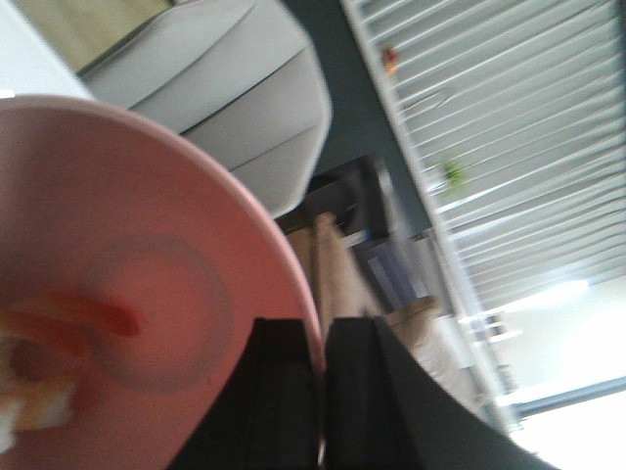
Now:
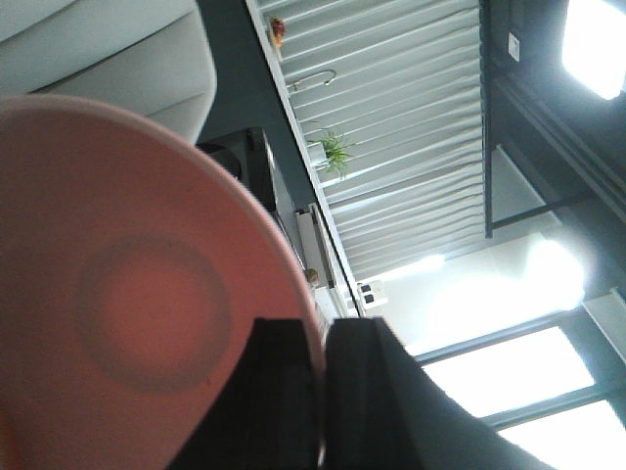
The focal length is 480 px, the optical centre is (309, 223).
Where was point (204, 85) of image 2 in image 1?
[318, 117]
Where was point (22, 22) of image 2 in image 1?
[162, 76]
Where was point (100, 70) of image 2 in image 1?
[226, 111]
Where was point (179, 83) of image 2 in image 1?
[295, 117]
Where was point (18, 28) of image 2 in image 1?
[158, 82]
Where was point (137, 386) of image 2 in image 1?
moved
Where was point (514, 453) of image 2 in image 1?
on the gripper
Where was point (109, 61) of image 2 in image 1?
[233, 103]
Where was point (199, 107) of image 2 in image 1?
[314, 137]
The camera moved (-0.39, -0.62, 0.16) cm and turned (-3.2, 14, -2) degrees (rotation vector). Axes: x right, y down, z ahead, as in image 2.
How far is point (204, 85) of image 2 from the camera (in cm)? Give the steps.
Same point in image 1: (318, 117)
Lens distortion: small
Corrected for the turn = (318, 117) rotated by (3.2, -14, 2) degrees = (202, 84)
Disparity in x = 202 - 204 = -2 px, too small to triangulate
Depth by eye ~ 107.0 cm
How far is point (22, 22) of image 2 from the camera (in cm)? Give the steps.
Same point in image 1: (162, 76)
Lens distortion: small
Corrected for the turn = (162, 76) rotated by (3.2, -14, 2) degrees = (22, 19)
Disparity in y = 19 - 22 = -3 px, too small to triangulate
Depth by eye ~ 82.3 cm
